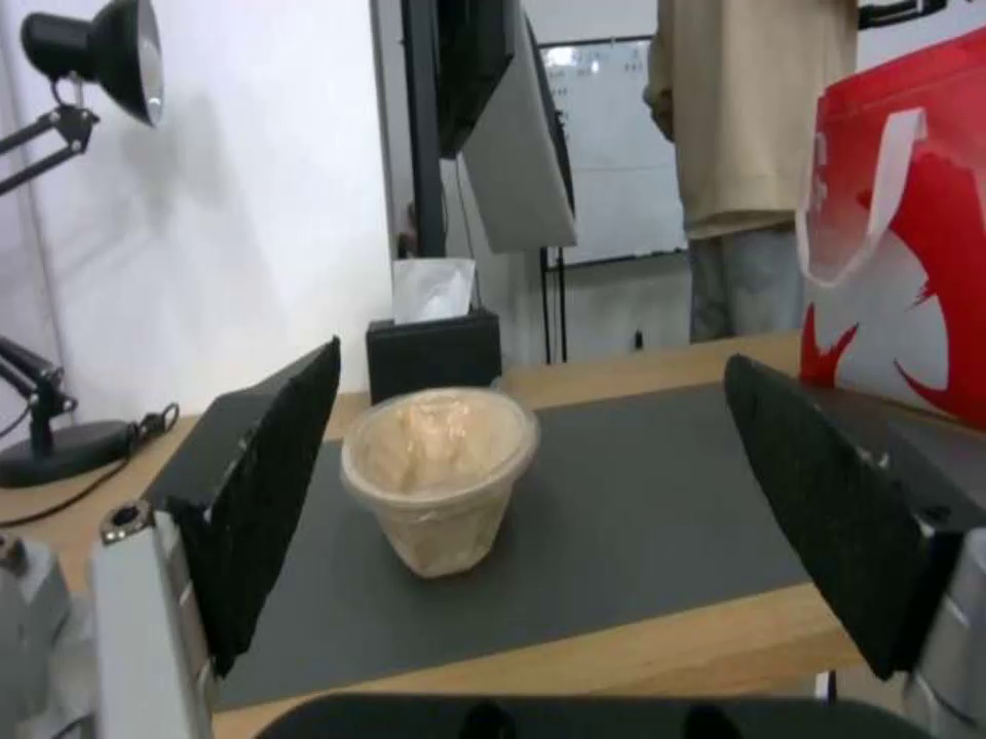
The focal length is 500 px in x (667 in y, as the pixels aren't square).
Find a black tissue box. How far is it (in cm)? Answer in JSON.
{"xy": [453, 352], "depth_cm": 75.7}
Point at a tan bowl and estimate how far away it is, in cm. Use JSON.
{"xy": [432, 458], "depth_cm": 47.0}
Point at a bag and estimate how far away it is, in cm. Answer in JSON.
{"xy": [892, 237], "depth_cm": 51.0}
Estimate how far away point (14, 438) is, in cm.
77.6
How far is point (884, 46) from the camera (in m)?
3.055
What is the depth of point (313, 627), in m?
0.330
